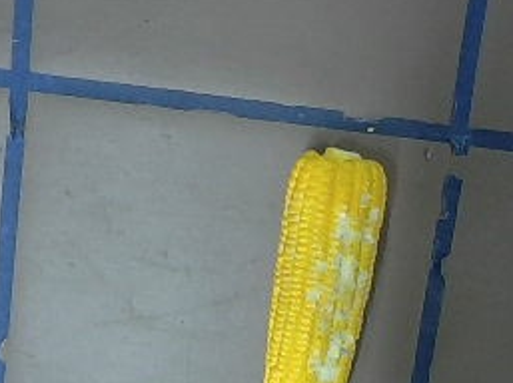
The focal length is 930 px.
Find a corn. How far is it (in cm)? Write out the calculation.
Position in the image: (336, 194)
Edge pixels: (272, 309), (360, 324)
Apparent size = √((360 - 272)² + (324 - 309)²) = 89 px
Actual size ≈ 4.6 cm
Depth = focal length × actual size / apparent size = 930 × 4.6 / 89 = 48.1 cm
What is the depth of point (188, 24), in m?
0.492
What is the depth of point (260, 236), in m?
0.513
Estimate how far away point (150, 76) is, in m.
0.498
